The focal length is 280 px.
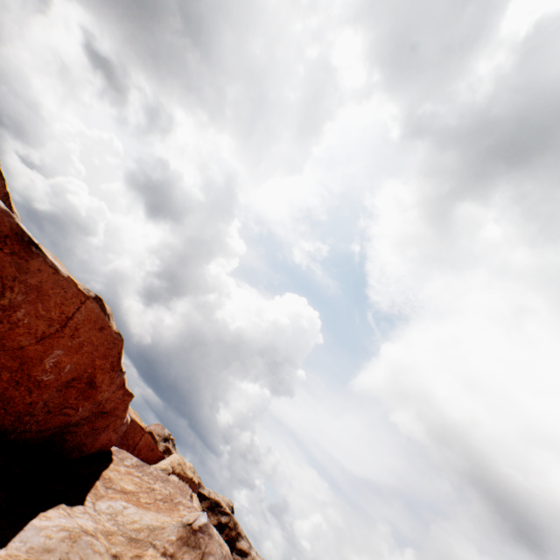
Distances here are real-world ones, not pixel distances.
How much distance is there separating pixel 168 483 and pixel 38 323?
21.2 metres

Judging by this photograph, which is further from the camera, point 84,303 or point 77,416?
point 77,416

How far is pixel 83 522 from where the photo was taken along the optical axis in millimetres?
15086

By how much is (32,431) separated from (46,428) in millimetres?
885

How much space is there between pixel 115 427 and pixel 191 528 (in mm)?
12189

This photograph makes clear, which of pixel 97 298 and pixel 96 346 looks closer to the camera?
pixel 97 298

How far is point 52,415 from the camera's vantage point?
18.5m

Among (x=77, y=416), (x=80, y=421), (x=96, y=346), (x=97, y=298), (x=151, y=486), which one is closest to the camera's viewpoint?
(x=97, y=298)

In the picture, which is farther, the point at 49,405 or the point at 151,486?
the point at 151,486

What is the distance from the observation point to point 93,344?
55.0ft

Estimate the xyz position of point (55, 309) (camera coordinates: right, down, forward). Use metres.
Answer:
(-11.12, 1.45, 13.87)

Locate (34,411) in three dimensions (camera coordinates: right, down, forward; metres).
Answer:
(-14.83, 7.96, 16.92)

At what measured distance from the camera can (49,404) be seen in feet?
57.2

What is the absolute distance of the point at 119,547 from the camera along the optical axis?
15820 millimetres

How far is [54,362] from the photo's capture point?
15.4 metres

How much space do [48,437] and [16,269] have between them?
15978mm

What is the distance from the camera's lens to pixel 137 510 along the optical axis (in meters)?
20.5

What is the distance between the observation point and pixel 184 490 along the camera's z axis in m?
26.2

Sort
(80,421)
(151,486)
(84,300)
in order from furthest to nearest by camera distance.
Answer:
(151,486) → (80,421) → (84,300)

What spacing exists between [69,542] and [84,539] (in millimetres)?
759

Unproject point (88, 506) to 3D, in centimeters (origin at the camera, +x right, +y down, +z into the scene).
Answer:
(-1235, 1462, 1809)

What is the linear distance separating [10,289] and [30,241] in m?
2.21

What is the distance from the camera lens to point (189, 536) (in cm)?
1781
